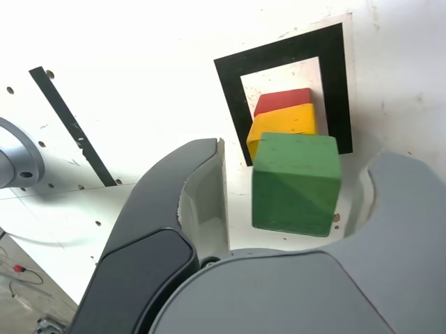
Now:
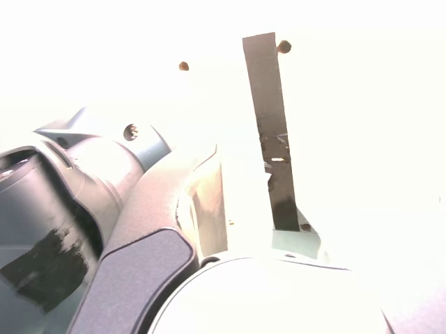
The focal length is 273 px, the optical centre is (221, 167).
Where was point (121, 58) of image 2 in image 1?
out of view
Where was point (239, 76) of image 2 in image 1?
[38, 91]
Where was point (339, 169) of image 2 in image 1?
[111, 139]
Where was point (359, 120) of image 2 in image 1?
[103, 108]
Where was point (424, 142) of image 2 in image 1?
[137, 116]
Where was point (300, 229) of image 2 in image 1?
[117, 184]
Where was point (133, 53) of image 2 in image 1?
out of view
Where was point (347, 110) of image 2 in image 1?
[94, 103]
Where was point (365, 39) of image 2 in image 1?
[80, 64]
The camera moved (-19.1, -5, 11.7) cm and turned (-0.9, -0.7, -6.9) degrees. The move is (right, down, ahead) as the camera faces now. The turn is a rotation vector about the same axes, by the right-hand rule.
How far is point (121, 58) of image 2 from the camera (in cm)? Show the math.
Match in image 1: out of view, so can't triangulate
Depth by eye ≈ 18.8 cm
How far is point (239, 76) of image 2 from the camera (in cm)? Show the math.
Match in image 1: (38, 91)
Lens distortion: small
With the camera's turn undone = (38, 91) rotated by (0.9, 0.7, 6.9) degrees = (53, 66)
Parallax in x = 53 − 239 = -186 px
Pixels from centre = 53 − 221 = -168 px
Depth = (focal length × move right − pixels from centre × move ahead) / parallax = (273 × (-19.1) − (-168) × 11.7) / (-186) = (-5214.3 − (-1965.6)) / (-186) = -3248.7 / (-186) = 17.5 cm
